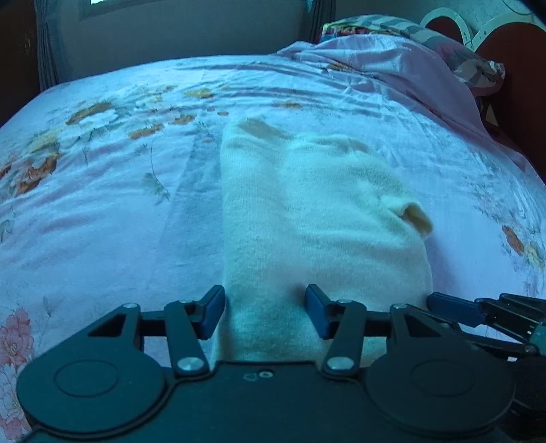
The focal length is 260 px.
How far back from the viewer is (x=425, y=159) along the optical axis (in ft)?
1.199

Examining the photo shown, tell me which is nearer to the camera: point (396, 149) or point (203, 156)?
point (203, 156)

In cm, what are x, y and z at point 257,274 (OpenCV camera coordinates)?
(-0.6, 2.7, 15.3)

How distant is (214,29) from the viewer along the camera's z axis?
128.1cm

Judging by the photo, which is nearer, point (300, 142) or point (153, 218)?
point (153, 218)

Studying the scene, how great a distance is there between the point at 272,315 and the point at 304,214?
9.6 cm

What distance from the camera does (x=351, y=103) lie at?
50.5 cm

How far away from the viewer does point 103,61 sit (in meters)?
1.186

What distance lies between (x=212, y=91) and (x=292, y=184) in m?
0.405

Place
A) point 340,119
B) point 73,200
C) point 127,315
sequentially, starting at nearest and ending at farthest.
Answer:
point 127,315 → point 73,200 → point 340,119

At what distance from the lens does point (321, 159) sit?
281 millimetres

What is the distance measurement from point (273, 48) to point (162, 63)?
3.303 feet

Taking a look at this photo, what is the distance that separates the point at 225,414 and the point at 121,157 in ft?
1.136

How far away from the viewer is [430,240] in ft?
0.778

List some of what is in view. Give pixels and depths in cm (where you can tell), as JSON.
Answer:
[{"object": "pale pink floral sheet", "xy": [102, 204], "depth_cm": 23.9}, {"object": "cream knitted garment", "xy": [307, 217], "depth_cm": 20.6}, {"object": "dark red headboard", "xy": [518, 85]}]

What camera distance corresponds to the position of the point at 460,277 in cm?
20.5

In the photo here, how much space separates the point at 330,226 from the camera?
0.201 metres

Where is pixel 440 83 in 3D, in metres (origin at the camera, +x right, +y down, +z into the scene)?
(0.532, -0.452, 0.541)
